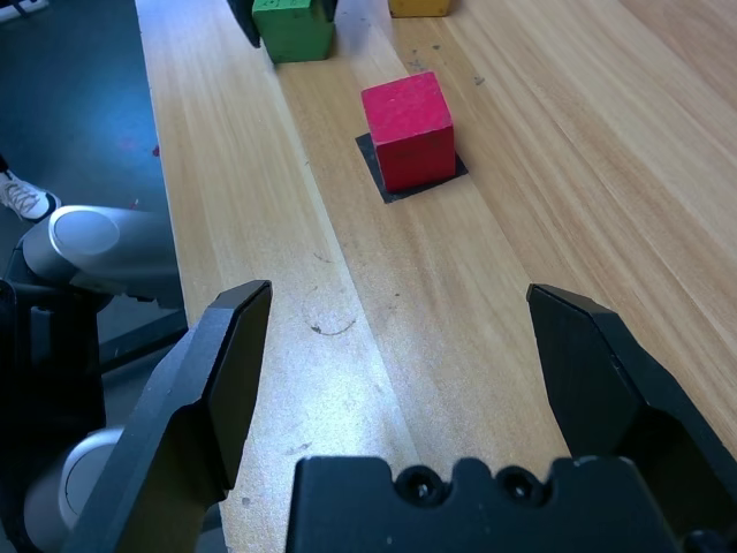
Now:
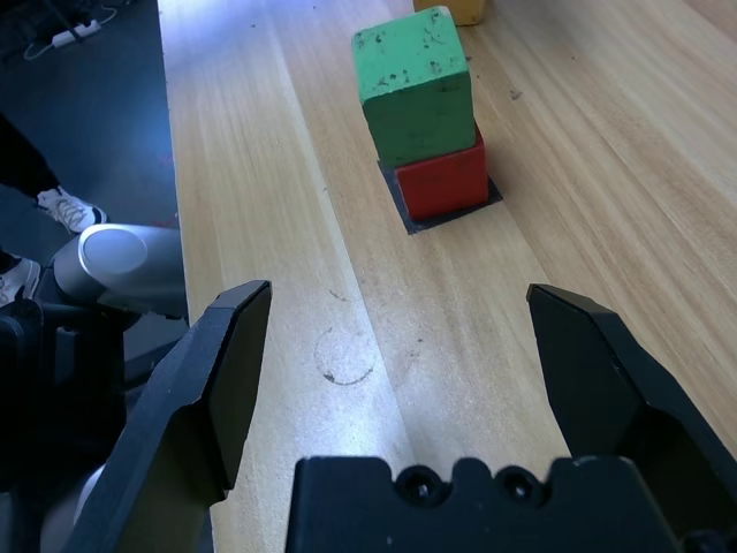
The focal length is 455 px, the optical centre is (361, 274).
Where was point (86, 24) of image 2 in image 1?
[33, 0]
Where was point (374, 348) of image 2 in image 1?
[357, 302]
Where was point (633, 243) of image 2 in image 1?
[578, 209]
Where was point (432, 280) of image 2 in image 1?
[407, 243]
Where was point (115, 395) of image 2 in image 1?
[92, 375]
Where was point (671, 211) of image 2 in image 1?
[609, 182]
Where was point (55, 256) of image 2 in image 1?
[24, 237]
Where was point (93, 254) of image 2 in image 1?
[65, 235]
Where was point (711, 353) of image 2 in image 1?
[638, 297]
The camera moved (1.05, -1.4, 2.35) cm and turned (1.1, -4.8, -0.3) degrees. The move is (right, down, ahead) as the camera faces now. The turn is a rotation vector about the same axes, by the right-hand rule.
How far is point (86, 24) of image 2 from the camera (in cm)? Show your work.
In image 1: (33, 0)
Lens distortion: small
Without the rotation = (33, 0) rotated by (-1.1, 4.8, 0.3) degrees = (92, 24)
Disparity in x = 92 - 86 = 6 px, too small to triangulate
Depth by eye: about 208.5 cm
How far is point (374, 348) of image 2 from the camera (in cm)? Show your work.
In image 1: (357, 302)
Lens distortion: small
Without the rotation = (357, 302) rotated by (-1.1, 4.8, 0.3) degrees = (395, 311)
Disparity in y = 311 - 348 = -37 px
Pixels from centre = 311 - 274 = 37 px
Depth = (focal length * move down - pixels from centre * move ahead) / disparity = (455 * (-1.4) - 37 * 2.35) / (-37) = (-637 - 86.95) / (-37) = -723.95 / (-37) = 19.6 cm
